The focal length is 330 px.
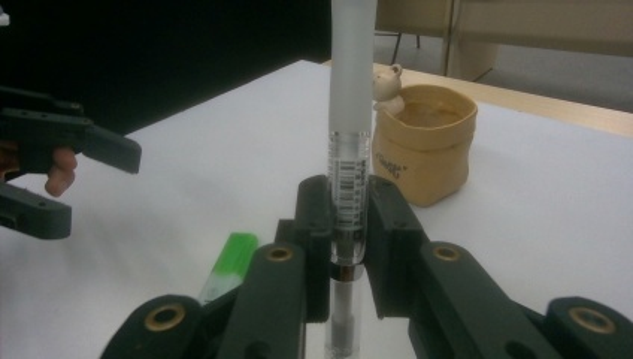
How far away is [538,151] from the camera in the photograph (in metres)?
0.311

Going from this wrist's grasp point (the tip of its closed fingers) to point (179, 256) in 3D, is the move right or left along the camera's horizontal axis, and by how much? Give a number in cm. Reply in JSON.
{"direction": "left", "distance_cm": 12.2}

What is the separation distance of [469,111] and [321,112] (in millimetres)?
221

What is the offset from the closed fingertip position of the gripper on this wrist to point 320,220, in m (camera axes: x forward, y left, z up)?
(-0.033, 0.008, -0.001)

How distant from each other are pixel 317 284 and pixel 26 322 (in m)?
0.281

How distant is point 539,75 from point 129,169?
2.354 metres

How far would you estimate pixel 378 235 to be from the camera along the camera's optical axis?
8.1cm

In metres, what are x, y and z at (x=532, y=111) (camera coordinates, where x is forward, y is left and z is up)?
(0.411, -0.277, 0.088)

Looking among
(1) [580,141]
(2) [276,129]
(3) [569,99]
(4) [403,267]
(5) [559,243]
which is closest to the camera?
(4) [403,267]

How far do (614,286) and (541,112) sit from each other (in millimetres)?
272

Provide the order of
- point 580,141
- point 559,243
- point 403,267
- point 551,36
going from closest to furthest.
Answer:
point 403,267
point 559,243
point 580,141
point 551,36

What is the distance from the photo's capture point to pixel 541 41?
4.647 ft

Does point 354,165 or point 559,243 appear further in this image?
point 559,243

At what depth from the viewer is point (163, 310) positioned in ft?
0.192

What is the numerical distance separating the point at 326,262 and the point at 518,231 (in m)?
0.225

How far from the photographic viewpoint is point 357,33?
0.076 meters

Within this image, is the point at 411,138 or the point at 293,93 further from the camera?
the point at 293,93

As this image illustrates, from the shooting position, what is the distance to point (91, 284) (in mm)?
257

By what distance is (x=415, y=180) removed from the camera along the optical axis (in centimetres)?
25.7

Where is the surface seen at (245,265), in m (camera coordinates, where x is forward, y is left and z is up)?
(0.238, 0.051, -0.062)

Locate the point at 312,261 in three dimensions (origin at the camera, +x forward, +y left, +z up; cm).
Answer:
(7.5, 0.1, -1.8)

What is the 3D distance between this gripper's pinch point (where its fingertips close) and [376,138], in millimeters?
177

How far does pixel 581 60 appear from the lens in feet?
6.665

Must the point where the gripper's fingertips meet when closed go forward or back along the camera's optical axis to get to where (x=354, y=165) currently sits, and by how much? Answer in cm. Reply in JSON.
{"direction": "back", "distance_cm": 2.7}

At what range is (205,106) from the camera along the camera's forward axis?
505mm

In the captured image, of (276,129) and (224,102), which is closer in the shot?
(276,129)

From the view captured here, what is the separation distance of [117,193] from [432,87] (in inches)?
13.32
